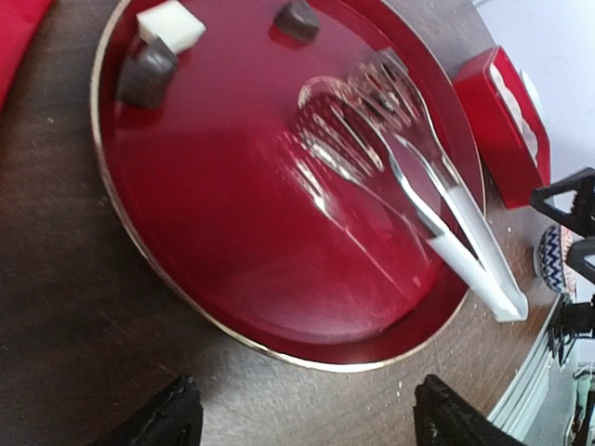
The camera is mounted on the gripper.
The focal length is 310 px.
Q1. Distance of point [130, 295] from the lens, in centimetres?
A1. 11.8 cm

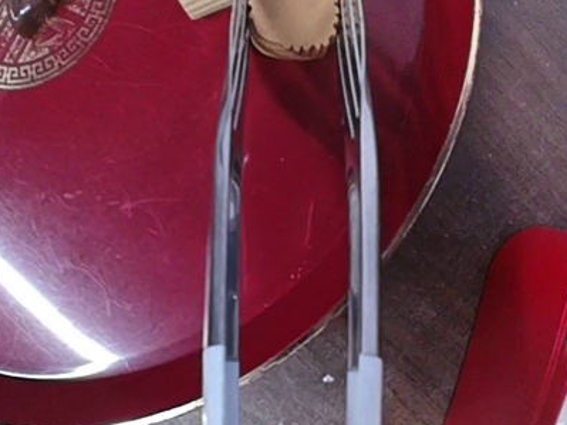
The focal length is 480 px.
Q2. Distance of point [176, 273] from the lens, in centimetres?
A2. 15.5 cm

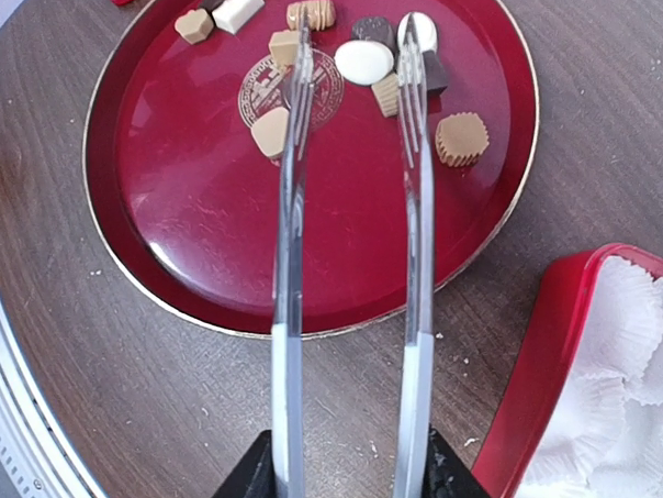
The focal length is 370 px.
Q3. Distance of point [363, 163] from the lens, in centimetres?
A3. 21.2 cm

